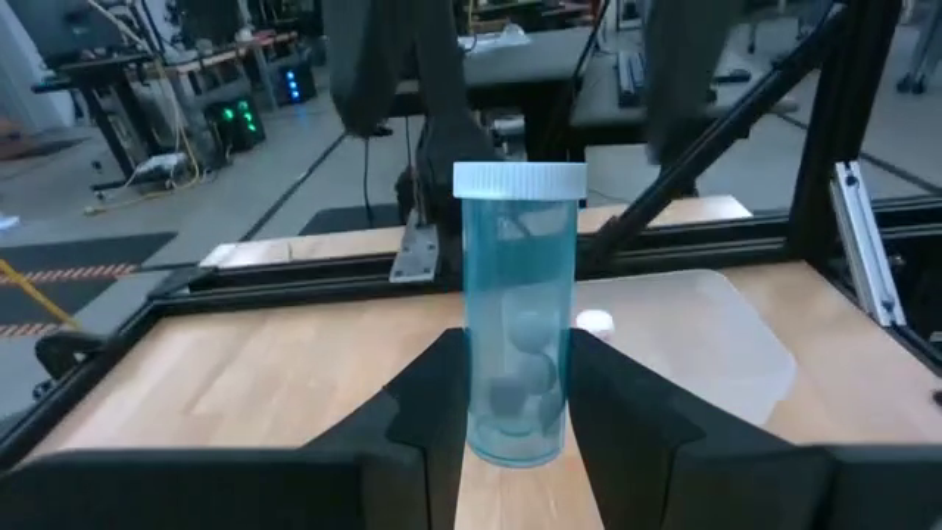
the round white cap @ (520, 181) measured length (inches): 1.0
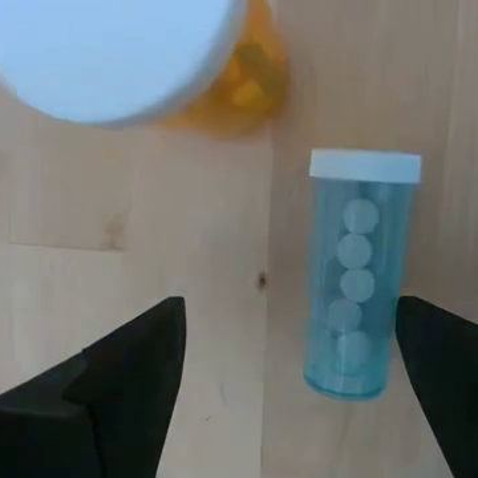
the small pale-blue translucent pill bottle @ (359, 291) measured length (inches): 2.4
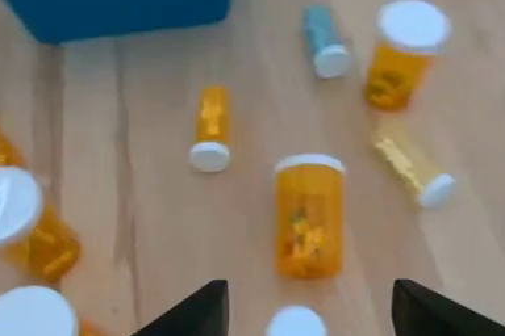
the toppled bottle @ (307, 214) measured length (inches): 2.9
